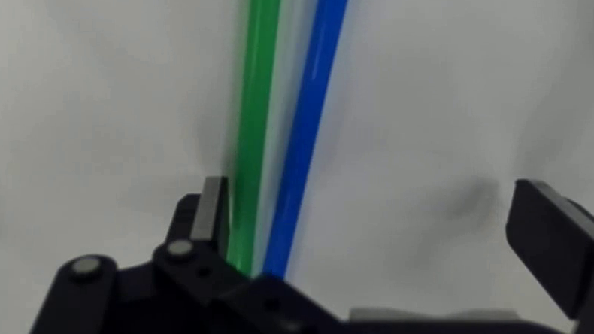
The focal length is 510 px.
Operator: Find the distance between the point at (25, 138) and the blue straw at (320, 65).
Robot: 0.087 m
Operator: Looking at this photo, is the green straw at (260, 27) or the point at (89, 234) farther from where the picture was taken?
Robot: The point at (89, 234)
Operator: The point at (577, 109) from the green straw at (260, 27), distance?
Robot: 0.097 m
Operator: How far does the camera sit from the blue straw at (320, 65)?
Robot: 0.139 m
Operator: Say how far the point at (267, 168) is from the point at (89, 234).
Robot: 0.062 m
